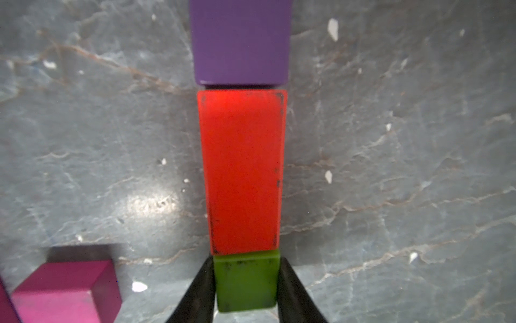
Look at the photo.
Operator: Are the gripper fingertips closer than 30 mm to the green block at (246, 273)?
(A) No
(B) Yes
Robot: (B) Yes
Operator: Current distance from fingertips to the pink cube at (68, 292)?
(A) 138 mm
(B) 78 mm
Robot: (B) 78 mm
Operator: I'd like to know the vertical offset, gripper frame, from my fingers' line to the red block at (240, 117).
(A) 74 mm down
(B) 74 mm up
Robot: (B) 74 mm up
Operator: how far up or down should you move the gripper, in its own frame, to line up on the purple block at (240, 65)?
(A) 88 mm down
(B) 88 mm up
Robot: (B) 88 mm up
